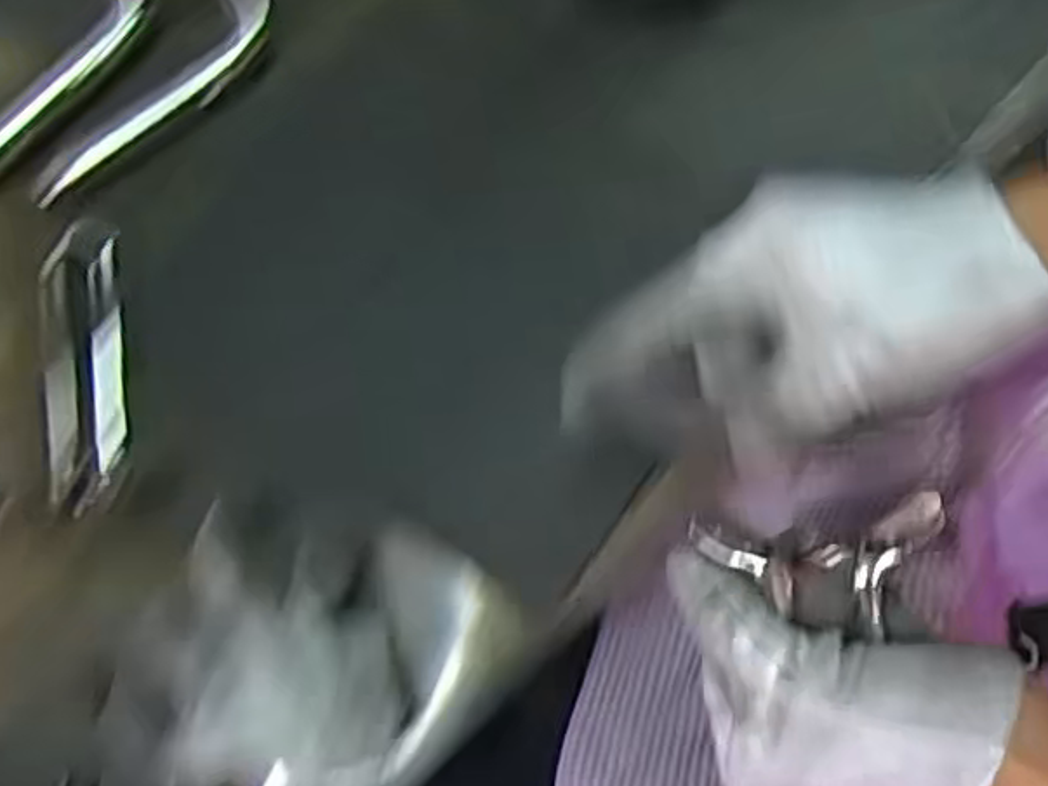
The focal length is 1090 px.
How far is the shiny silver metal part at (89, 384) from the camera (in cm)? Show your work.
Endpoints: (76, 220), (91, 505)
True size ≈ 10.9 cm
Apparent size = √((91 - 76)² + (505 - 220)²) = 285 px
Distance from the camera = focal length · true size / apparent size = 1090 · 10.9 / 285 = 41.7 cm
